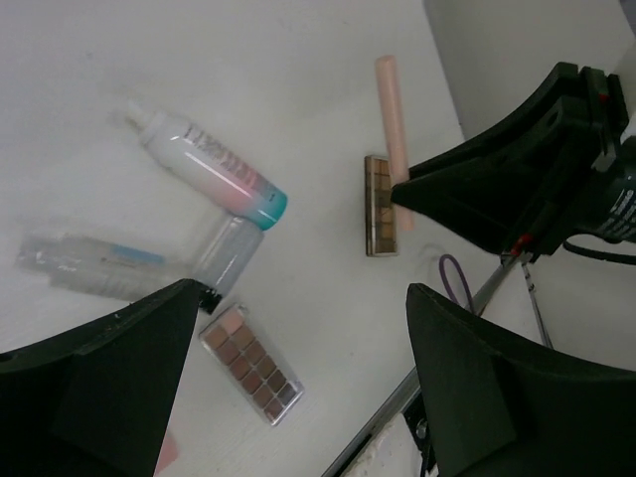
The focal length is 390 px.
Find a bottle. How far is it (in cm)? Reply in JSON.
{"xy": [173, 139], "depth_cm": 30.6}
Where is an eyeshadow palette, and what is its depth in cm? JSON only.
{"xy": [261, 375], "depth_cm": 39.4}
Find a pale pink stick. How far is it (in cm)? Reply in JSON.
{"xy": [385, 65], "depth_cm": 21.3}
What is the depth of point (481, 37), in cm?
61.5
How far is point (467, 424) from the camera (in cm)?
9.1
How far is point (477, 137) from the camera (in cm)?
24.4
